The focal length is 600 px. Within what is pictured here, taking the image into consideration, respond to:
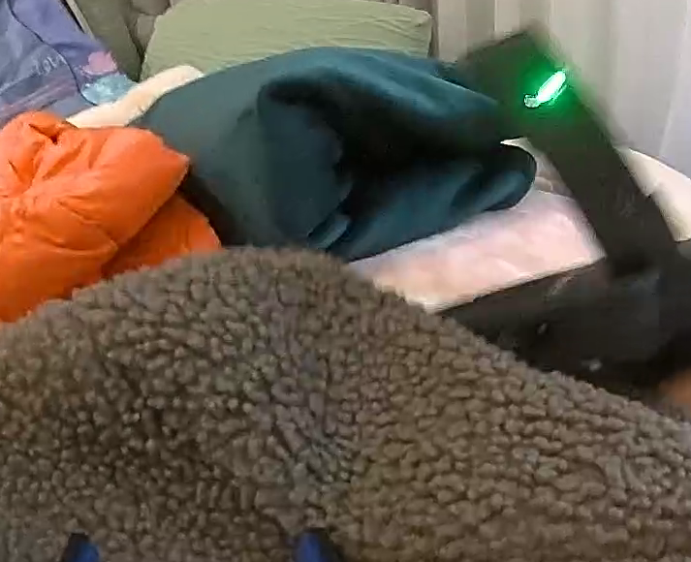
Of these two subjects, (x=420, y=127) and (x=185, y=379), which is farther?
(x=420, y=127)

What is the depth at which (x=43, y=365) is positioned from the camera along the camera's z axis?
0.120 metres

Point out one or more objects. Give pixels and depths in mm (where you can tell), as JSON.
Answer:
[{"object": "brown fleece garment", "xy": [293, 413], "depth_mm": 128}, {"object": "green light", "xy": [548, 87]}]

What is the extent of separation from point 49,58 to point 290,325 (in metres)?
1.075

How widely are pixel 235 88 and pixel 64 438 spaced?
10.78 inches

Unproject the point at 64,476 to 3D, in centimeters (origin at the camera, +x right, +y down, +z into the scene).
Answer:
(-5.9, 4.1, 11.2)

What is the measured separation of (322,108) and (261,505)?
0.263m

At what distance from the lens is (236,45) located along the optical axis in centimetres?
104.1

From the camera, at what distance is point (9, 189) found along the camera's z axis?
30.7cm

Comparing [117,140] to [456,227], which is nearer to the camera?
[117,140]

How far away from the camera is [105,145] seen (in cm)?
29.5

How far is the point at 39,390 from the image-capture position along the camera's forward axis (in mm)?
118

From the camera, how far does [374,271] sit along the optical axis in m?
0.314

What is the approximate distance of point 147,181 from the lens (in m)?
0.296

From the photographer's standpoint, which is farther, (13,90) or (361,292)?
(13,90)

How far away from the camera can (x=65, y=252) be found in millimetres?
267

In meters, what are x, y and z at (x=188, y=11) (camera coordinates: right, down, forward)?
(-0.285, -0.571, 1.126)

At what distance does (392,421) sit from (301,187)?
22.2 cm
